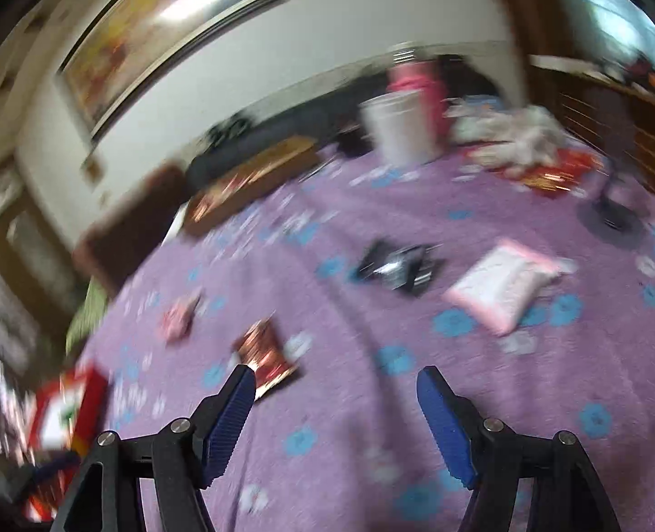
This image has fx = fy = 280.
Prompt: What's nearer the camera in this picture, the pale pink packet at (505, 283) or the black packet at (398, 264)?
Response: pale pink packet

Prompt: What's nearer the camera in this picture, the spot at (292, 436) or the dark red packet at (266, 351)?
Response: spot at (292, 436)

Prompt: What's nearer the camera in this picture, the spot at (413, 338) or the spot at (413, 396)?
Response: spot at (413, 396)

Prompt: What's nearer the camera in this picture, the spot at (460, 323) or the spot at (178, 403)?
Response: spot at (460, 323)

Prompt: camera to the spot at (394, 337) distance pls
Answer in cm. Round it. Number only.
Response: 17

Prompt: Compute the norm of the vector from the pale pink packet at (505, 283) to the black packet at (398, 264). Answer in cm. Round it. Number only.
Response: 8

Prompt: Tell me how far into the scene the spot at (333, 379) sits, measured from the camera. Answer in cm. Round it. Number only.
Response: 16

